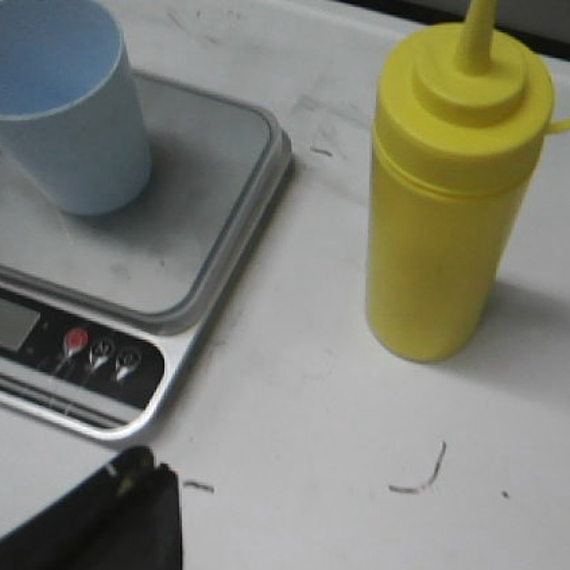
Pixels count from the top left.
Were the photo reflected across its horizontal midline, where would the scale at pixel x=78, y=315 end up, right or left?
Left.
If the aim is to nudge the bottle at pixel x=465, y=95 so it ends up further from the cup, should the gripper contact the bottle at pixel x=465, y=95 on its right or left side from the camera's perspective?
Left.
If the image is cropped to the columns between its left edge and the cup's center, is the bottle at pixel x=465, y=95's center inside the crop?
No.
With fake shallow focus locked on the nearest part of the scene, which of the cup or the bottle at pixel x=465, y=95 would look crisper?
The bottle.
Suppose a person claims the cup is farther from the lens than the bottle at pixel x=465, y=95. Is that person wrong or right?
Right.
